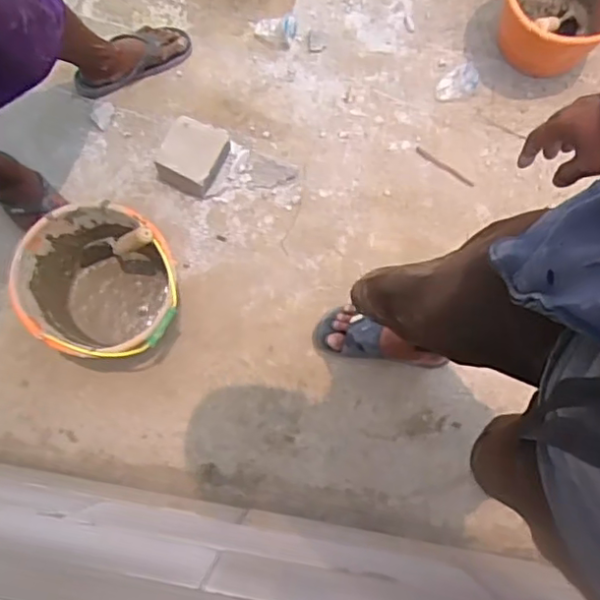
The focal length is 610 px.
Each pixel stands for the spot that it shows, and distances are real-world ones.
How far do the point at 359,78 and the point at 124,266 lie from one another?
0.73 meters

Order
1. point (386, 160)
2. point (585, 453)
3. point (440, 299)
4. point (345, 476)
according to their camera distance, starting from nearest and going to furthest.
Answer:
point (585, 453)
point (440, 299)
point (345, 476)
point (386, 160)

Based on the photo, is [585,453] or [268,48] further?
[268,48]

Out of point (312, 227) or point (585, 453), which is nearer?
point (585, 453)

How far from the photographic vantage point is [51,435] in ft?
4.23

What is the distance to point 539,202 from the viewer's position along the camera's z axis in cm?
137.1

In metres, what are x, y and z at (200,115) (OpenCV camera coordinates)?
(-0.246, -0.456, 1.496)

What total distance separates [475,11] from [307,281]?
2.722 feet

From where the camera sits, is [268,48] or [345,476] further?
[268,48]

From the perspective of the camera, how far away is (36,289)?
1203 mm

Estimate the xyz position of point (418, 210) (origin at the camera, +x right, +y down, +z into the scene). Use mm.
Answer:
(275, -207, 1403)

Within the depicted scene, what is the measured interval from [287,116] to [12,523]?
3.447 feet

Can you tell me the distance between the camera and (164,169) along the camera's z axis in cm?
140.3

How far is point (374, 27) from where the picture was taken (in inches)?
59.60

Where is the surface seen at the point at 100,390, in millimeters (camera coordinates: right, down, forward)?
(-424, 192, 1303)

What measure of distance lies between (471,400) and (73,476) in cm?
84.8

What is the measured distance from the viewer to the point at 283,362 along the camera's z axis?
1.31m

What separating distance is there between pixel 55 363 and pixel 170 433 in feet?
0.96

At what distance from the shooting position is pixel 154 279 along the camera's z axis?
4.444ft

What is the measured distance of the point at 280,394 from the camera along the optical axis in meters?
1.31

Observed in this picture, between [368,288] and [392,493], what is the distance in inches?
23.10

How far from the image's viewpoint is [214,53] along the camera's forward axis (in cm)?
150.7

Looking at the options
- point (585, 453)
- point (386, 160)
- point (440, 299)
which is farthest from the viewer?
point (386, 160)
